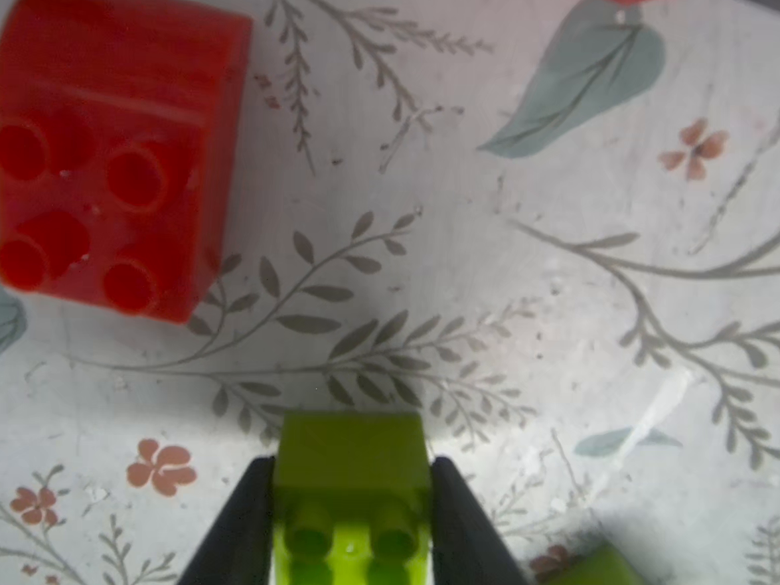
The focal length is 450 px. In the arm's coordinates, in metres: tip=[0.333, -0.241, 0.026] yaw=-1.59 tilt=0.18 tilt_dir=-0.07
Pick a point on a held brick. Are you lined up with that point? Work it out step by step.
Held brick: pixel (352, 518)
Where the gripper would land: (347, 478)
Gap right in the image ≈ 0.001 m
Gap up in the image ≈ 0.003 m
Image right, in the arm's axes = (cos(yaw), sin(yaw)) = (cos(-1.59), sin(-1.59)) = (-0.019, -1.000)
Image up, in the arm's axes = (-sin(yaw), cos(yaw)) = (1.000, -0.019)
Move = gap right · image right + gap up · image up = 0.001 · (-0.019, -1.000) + 0.003 · (1.000, -0.019) = (0.003, -0.001) m
Target = tip + move = (0.333, -0.241) + (0.003, -0.001) = (0.336, -0.242) m
Distance to move = √(0.003² + (-0.001)²) = 0.003 m
Lined up (within 0.02 m)? 0.003 < 0.02, so yes
